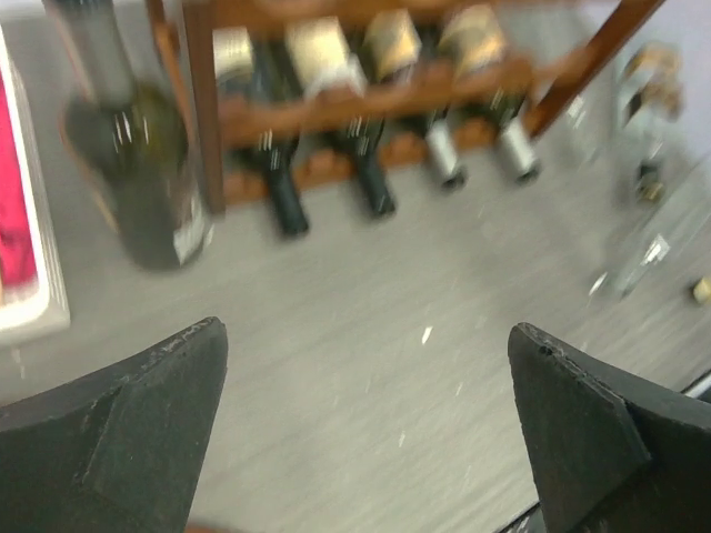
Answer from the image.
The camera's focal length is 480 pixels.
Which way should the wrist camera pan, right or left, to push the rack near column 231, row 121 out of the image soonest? right
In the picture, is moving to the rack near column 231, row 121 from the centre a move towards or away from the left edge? towards
